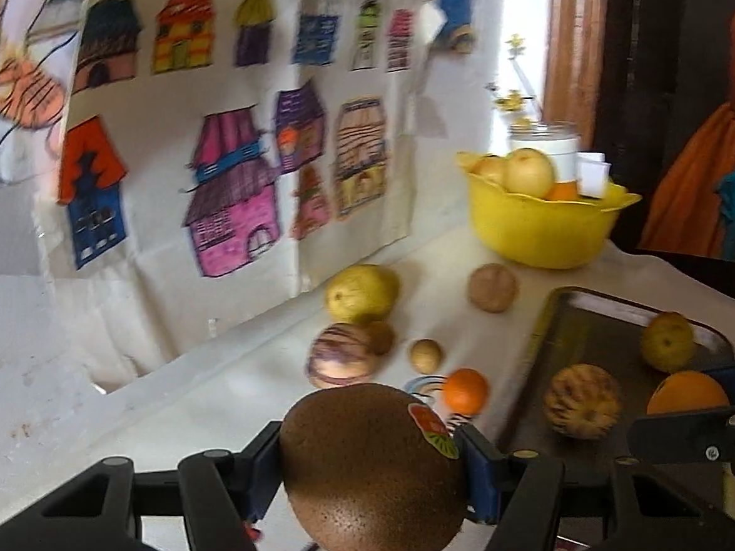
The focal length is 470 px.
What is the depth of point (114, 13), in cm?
16.8
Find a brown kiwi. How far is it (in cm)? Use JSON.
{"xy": [366, 476], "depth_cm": 11.7}
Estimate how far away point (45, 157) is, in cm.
18.5
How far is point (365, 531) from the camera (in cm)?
11.4
